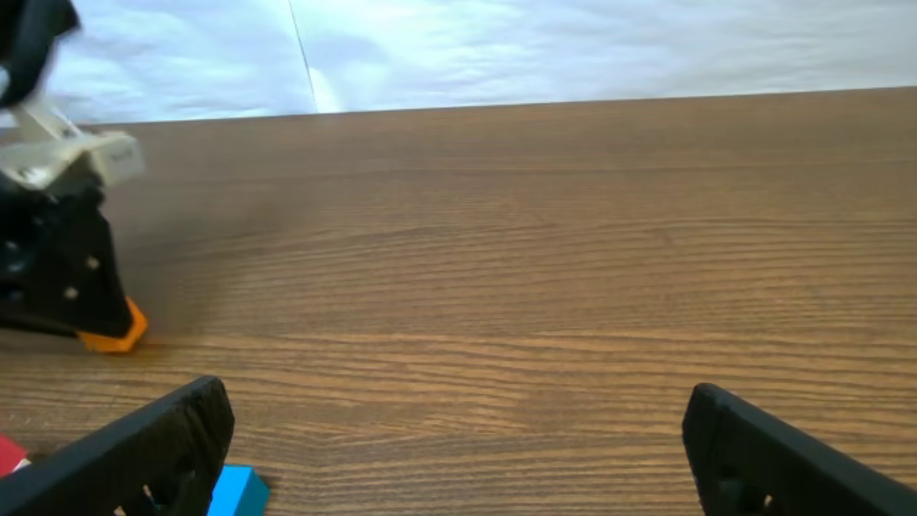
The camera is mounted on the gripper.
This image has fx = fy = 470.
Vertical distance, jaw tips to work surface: 6.1 in.
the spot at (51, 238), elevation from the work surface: 4.4 in.
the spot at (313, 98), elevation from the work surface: 0.8 in.
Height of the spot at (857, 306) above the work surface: 0.0 in.
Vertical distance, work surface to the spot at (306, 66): 2.5 in.
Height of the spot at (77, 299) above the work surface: 2.8 in.
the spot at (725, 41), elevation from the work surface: 2.6 in.
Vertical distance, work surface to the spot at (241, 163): 0.0 in.
